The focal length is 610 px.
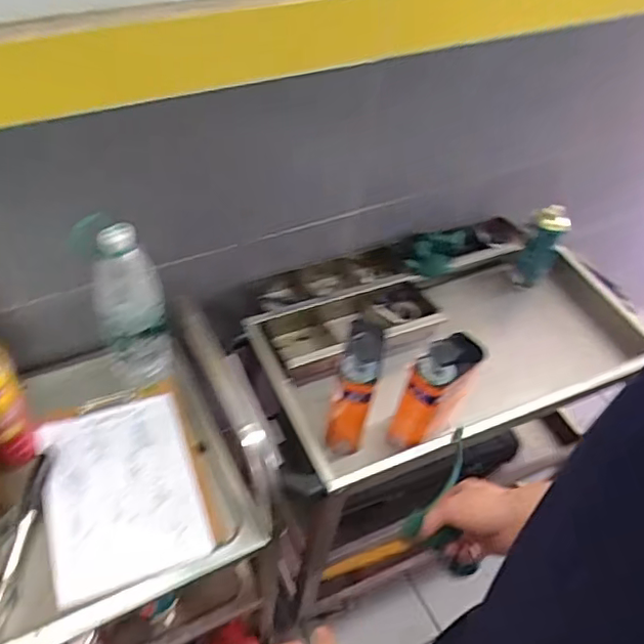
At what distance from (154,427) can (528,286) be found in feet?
2.576

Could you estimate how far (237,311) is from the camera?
1.187 meters

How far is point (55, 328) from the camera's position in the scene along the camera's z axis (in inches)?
40.12

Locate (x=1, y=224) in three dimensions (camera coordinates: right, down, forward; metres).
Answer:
(-0.452, -0.137, 0.852)

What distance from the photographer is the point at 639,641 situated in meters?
0.222

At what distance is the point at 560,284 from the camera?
4.084ft

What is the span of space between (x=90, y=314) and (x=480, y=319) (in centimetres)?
73.5

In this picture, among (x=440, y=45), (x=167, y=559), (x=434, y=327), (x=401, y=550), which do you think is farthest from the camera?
(x=401, y=550)

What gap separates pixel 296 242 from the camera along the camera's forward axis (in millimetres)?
1161

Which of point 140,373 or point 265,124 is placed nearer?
point 265,124

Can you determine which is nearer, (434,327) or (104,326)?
(104,326)

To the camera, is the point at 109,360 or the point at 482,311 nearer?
the point at 109,360

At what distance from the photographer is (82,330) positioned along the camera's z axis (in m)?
1.049

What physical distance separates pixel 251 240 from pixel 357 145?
0.255 m

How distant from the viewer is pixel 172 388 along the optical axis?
1.022 meters

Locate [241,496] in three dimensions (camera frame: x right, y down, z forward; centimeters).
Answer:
(-12.8, 27.6, 95.9)

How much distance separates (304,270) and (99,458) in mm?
519

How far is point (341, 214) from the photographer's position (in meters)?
1.176

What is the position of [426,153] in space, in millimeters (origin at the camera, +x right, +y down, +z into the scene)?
(203, -329, 1189)

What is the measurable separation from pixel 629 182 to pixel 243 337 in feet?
4.263

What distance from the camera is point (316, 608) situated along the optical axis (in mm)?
1414

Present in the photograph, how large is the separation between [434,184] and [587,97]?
0.400 metres

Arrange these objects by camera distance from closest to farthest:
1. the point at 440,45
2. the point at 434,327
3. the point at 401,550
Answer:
the point at 440,45
the point at 434,327
the point at 401,550
